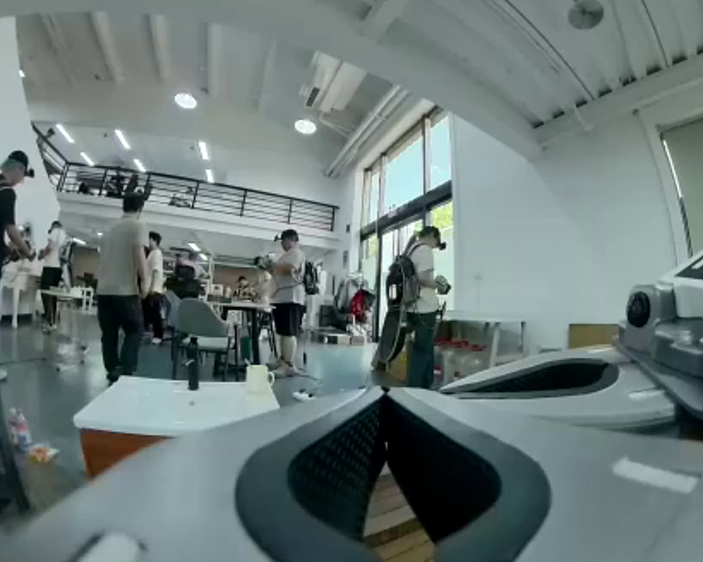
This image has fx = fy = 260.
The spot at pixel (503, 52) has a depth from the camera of 1.2 m.
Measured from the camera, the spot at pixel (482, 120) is 1.7 m away.
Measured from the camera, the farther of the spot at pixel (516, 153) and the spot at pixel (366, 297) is the spot at pixel (366, 297).
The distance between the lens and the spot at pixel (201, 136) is 5.7 m.
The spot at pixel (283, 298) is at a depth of 2.9 m.
